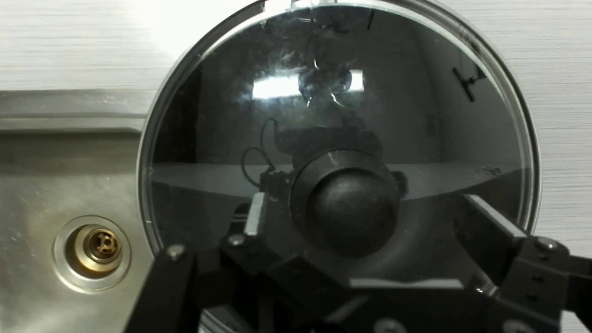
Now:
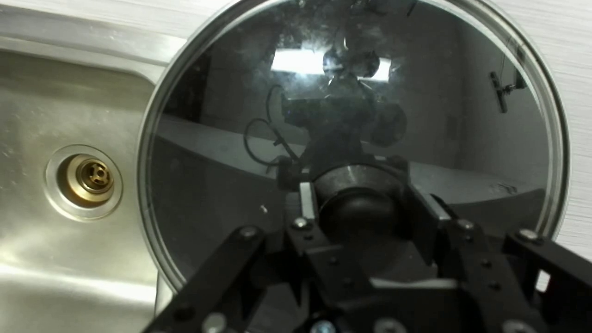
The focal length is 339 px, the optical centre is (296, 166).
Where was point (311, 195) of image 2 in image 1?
moved
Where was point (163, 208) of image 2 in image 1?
[170, 236]
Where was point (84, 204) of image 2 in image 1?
[94, 275]
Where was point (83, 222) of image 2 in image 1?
[95, 294]
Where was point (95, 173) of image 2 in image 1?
[102, 242]
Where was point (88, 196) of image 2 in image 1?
[97, 267]
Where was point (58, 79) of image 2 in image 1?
[58, 157]
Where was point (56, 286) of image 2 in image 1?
out of view
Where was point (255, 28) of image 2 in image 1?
[228, 58]
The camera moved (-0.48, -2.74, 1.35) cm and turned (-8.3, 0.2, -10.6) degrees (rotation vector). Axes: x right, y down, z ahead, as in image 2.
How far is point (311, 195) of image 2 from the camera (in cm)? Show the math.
In image 1: it moved, so can't triangulate
Depth ~ 15.0 cm
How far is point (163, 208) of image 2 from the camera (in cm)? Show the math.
In image 1: (170, 236)
Lens distortion: small
Without the rotation = (170, 236) rotated by (8.3, -0.2, 10.6) degrees = (164, 162)
Shift in y = 162 - 208 = -46 px
Pixels from centre = 162 - 166 = -4 px
Depth = (focal length * move down - pixels from centre * move ahead) / shift = (339 * (-2.74) - (-4) * 1.35) / (-46) = (-928.86 - (-5.4)) / (-46) = -923.46 / (-46) = 20.1 cm
